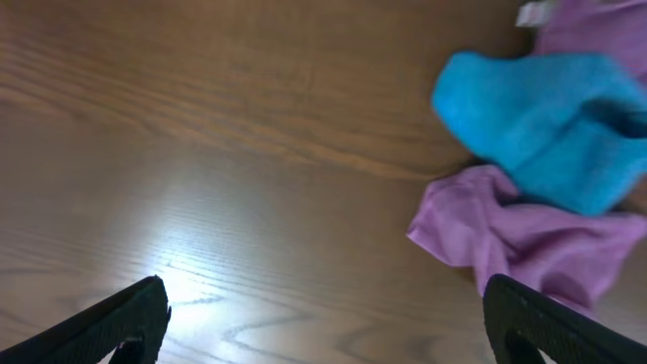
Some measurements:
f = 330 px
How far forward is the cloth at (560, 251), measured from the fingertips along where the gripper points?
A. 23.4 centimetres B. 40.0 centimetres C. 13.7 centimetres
A
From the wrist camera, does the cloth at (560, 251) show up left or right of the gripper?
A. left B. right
B
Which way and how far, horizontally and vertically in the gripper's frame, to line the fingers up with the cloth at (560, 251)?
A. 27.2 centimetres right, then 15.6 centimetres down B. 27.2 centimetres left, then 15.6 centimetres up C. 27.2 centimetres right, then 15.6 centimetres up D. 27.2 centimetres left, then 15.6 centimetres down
A
